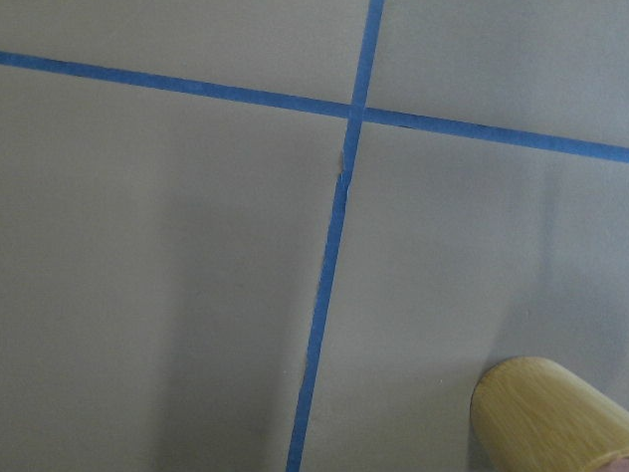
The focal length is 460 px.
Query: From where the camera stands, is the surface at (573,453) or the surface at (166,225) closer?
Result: The surface at (573,453)
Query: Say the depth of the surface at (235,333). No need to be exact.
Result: 344 millimeters
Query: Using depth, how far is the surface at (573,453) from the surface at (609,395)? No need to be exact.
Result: 145 millimeters
